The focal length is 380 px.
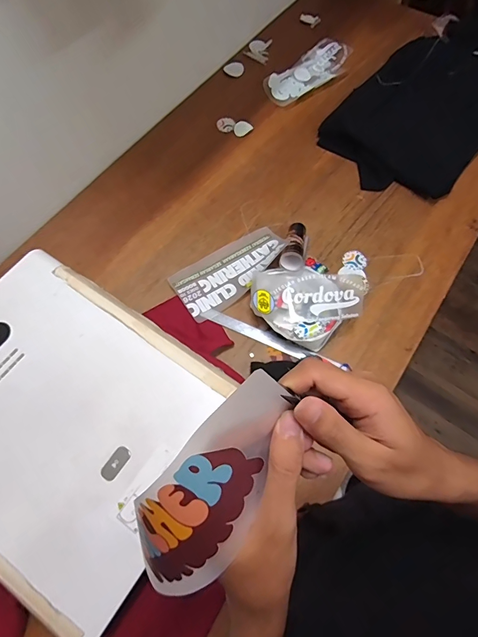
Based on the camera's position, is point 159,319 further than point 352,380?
Yes

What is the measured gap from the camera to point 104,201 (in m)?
1.001

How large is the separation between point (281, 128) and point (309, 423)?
104.9 cm

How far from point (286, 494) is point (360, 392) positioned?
7.4 centimetres

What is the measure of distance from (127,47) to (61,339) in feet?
2.763

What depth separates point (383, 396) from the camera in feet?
0.760

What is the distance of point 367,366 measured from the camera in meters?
0.797

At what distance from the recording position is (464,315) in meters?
1.694

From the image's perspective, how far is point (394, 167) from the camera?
39.40 inches

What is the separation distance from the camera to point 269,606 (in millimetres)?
216

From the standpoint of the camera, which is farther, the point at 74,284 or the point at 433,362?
the point at 433,362

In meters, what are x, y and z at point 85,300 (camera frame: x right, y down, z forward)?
(-0.271, -0.032, 0.670)

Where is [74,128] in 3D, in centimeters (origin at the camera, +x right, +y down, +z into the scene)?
(-41.5, -48.0, 95.7)

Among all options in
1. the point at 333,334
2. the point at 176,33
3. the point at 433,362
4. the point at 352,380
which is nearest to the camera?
the point at 352,380

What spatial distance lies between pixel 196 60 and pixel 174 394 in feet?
3.592

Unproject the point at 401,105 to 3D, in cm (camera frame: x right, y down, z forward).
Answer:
(46.7, -61.4, 109.2)

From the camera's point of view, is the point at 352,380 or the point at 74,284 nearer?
the point at 352,380

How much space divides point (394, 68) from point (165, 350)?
3.586 ft

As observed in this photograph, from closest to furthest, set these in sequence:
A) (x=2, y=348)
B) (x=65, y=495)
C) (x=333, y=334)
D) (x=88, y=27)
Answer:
(x=65, y=495)
(x=2, y=348)
(x=333, y=334)
(x=88, y=27)

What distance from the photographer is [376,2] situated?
1.325 metres

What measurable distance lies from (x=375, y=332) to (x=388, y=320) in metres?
0.042

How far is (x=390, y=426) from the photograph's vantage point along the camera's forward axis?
22.8cm

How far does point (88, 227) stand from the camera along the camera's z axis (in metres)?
0.968
